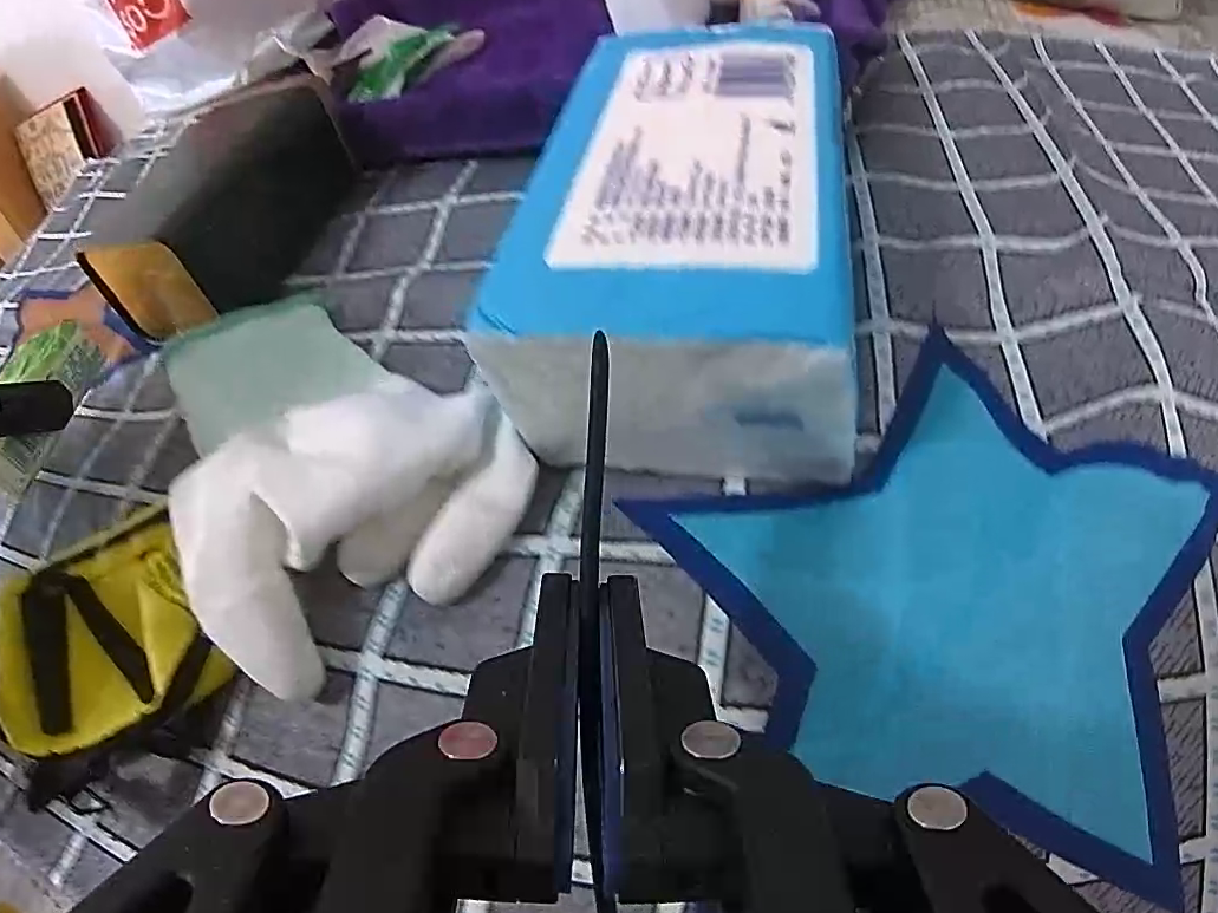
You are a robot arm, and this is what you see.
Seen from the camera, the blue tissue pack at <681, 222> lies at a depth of 17 cm.
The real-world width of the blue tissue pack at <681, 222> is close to 9 cm.
